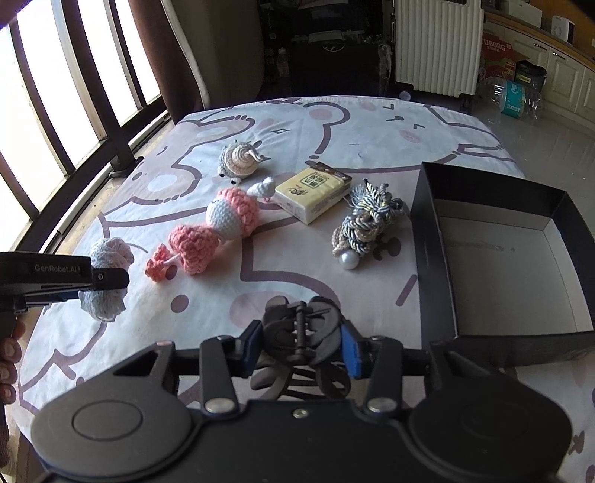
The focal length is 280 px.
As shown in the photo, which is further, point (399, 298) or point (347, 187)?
point (347, 187)

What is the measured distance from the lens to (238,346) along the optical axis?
97 millimetres

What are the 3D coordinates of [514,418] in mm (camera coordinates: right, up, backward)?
(48, -36, -41)

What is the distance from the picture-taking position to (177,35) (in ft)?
1.38

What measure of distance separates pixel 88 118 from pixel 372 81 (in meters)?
0.96

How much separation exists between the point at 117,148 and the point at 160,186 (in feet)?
0.97

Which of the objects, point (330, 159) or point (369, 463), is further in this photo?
point (330, 159)

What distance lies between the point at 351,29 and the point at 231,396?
46.59 inches

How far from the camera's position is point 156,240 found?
0.31m

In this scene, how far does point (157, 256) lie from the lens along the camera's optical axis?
10.69 inches

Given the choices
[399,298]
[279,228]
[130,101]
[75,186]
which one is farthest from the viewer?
[130,101]

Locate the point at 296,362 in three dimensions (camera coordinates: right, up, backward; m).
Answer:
(-0.003, -0.049, -0.123)

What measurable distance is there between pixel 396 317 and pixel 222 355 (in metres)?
0.18

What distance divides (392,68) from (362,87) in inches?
7.30

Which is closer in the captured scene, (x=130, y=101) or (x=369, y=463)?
(x=369, y=463)

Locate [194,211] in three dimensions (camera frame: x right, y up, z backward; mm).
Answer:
(-140, 60, -335)

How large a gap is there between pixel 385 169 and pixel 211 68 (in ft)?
1.83

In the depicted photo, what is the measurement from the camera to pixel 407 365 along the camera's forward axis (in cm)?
8.3

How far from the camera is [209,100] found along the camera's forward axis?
587mm

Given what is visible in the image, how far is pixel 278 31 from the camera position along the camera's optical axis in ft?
3.15

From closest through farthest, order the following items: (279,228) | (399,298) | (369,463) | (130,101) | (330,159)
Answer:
(369,463) → (399,298) → (279,228) → (330,159) → (130,101)

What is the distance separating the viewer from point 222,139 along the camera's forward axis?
467mm

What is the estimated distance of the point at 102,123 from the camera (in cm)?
45.7
